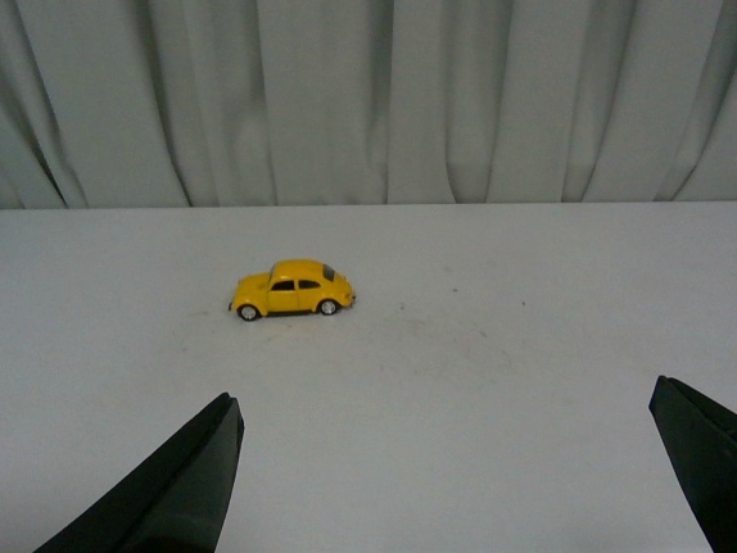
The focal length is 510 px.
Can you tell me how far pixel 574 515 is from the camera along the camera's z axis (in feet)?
1.160

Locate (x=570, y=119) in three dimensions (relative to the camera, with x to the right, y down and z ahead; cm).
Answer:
(24.6, -19.1, 61.4)

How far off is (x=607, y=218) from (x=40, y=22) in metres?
0.736

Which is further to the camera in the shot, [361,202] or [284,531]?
[361,202]

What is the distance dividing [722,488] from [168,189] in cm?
69.9

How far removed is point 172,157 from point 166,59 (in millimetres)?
122

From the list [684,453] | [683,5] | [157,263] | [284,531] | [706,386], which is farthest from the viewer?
[157,263]

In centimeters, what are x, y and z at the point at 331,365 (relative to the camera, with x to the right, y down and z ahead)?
(-3.5, 8.5, 49.3)

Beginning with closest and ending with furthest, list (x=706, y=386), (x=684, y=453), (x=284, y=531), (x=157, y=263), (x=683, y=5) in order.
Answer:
(x=684, y=453)
(x=284, y=531)
(x=706, y=386)
(x=683, y=5)
(x=157, y=263)

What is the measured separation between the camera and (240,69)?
59.8 cm

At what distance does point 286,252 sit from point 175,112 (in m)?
0.218

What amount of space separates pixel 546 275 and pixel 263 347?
33.9 cm

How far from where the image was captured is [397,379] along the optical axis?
18.66 inches

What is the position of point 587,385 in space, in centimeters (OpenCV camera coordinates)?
(20.0, 10.0, 46.0)

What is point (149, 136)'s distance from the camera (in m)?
0.640

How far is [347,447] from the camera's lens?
0.413 metres

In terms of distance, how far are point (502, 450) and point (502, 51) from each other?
1.441 feet

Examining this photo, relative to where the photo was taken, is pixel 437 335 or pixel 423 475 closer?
pixel 423 475

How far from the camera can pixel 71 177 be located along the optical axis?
0.686 meters

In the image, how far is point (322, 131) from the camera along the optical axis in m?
0.634

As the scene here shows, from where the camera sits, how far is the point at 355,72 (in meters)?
0.592

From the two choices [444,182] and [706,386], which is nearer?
[706,386]

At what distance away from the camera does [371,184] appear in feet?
2.209
